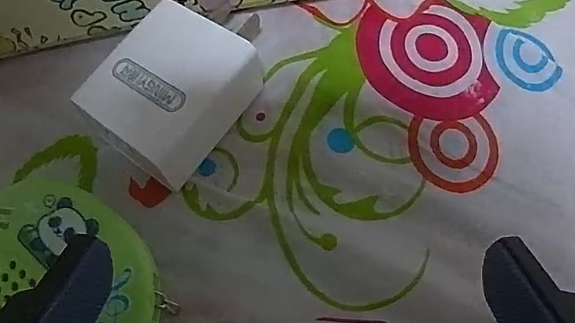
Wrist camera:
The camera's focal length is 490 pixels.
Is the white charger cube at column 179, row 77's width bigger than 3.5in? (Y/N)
N
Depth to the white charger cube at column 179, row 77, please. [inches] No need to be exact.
Estimated at 5in.
